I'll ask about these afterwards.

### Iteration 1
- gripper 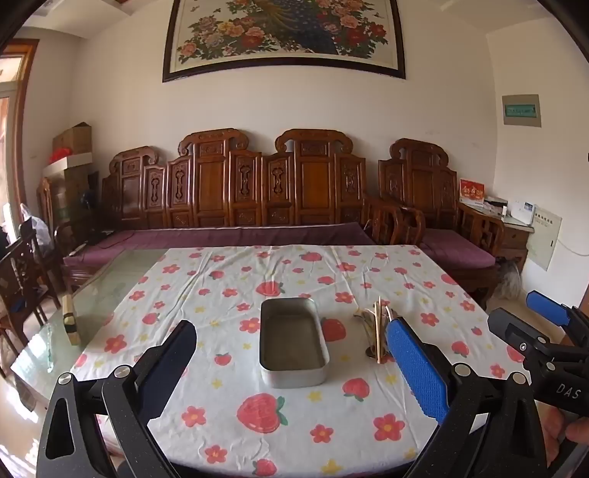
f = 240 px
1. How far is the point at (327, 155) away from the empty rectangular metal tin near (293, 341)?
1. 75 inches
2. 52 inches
2
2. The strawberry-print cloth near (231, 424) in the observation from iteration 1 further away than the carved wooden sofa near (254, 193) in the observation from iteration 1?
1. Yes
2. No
2

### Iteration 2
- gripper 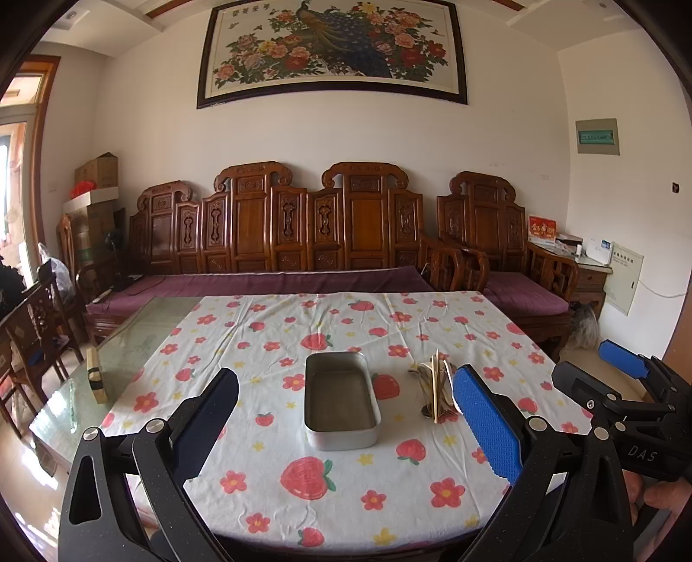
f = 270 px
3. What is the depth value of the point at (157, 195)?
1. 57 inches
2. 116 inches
1

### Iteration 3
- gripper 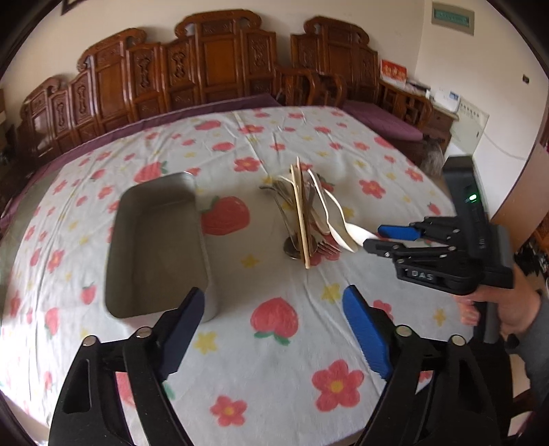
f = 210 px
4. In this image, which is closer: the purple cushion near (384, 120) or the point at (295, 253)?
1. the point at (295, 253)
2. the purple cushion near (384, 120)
1
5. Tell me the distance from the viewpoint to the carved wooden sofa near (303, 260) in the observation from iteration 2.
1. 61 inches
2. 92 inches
1
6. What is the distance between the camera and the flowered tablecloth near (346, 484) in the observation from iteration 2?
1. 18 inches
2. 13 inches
2

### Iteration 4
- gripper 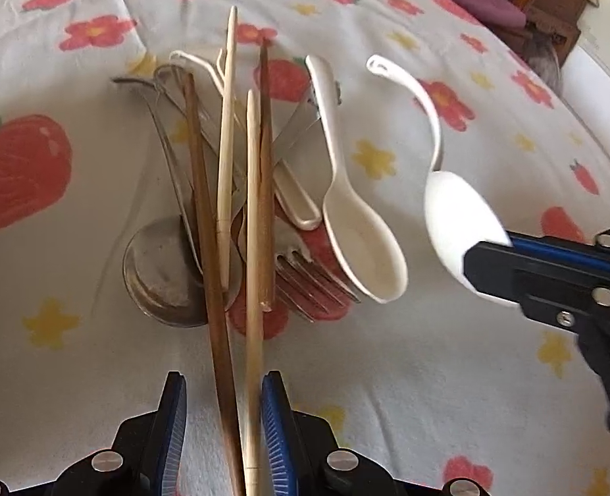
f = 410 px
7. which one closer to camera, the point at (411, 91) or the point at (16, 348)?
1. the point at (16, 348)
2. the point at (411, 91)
1
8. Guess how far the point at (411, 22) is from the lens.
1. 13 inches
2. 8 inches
1
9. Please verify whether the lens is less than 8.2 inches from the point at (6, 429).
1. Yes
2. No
1

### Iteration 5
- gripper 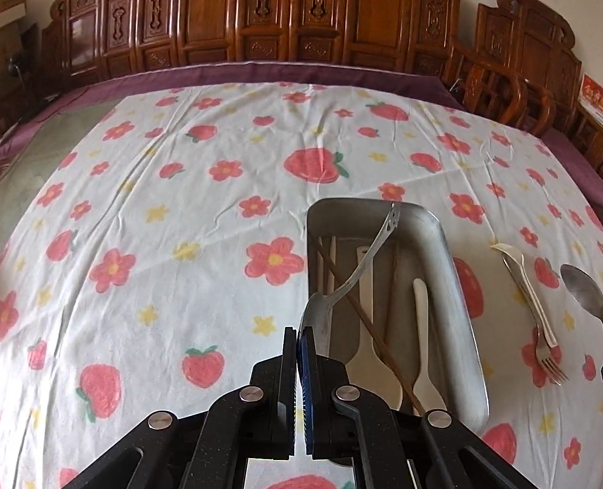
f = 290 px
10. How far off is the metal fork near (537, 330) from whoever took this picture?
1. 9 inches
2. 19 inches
1
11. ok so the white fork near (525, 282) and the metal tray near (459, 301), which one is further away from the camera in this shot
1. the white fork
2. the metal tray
1
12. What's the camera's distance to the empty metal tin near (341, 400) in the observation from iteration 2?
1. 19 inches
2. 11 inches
1
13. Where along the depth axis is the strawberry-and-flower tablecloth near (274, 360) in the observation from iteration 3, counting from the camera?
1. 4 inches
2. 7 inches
2

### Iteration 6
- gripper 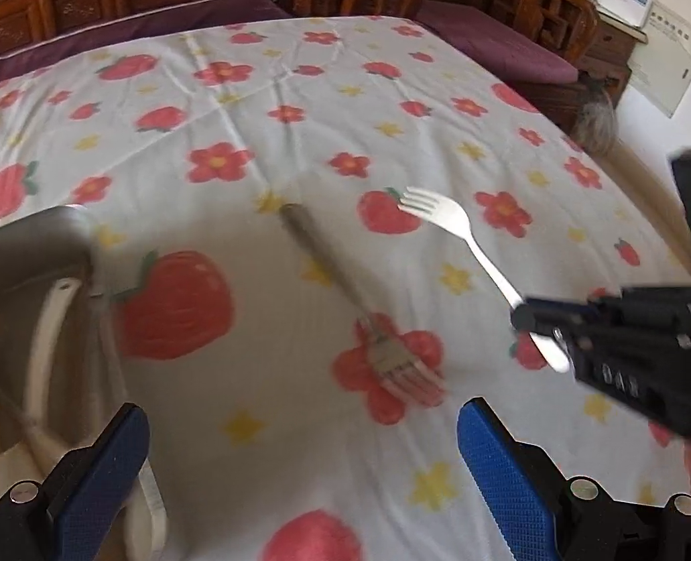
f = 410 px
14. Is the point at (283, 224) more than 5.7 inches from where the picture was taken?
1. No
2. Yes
2
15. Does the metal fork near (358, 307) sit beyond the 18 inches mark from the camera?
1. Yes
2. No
2
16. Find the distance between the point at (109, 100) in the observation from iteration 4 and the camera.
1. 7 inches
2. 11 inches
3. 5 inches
1
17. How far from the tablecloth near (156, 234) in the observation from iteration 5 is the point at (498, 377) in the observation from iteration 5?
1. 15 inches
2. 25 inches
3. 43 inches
1
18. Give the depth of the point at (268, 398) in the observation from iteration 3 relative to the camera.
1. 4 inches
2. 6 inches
2
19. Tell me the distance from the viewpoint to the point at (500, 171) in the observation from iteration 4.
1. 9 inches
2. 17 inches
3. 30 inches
1
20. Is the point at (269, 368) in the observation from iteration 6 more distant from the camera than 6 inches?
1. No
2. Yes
2
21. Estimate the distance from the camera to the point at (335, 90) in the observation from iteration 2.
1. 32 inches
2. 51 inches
2
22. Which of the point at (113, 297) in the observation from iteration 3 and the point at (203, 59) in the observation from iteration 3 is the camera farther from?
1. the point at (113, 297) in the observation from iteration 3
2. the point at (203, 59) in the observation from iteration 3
2
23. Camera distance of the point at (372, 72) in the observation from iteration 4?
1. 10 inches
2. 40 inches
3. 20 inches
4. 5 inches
1
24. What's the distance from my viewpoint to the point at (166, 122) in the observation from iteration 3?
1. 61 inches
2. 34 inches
2
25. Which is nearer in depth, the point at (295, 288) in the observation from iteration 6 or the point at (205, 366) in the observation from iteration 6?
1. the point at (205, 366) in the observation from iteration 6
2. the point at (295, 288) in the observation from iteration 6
1
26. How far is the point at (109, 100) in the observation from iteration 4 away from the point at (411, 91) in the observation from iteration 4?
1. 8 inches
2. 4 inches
1
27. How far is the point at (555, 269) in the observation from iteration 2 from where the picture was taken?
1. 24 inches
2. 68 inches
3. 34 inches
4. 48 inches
4
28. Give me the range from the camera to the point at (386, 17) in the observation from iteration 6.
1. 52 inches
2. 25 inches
2
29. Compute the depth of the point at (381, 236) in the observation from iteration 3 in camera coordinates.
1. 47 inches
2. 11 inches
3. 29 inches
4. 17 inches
2
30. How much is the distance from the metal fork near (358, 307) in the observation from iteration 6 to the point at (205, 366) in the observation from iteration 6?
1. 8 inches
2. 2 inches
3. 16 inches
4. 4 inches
4
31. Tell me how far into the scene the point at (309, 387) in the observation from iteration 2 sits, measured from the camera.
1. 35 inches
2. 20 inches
2
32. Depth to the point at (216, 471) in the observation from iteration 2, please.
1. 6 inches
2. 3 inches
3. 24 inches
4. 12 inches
4
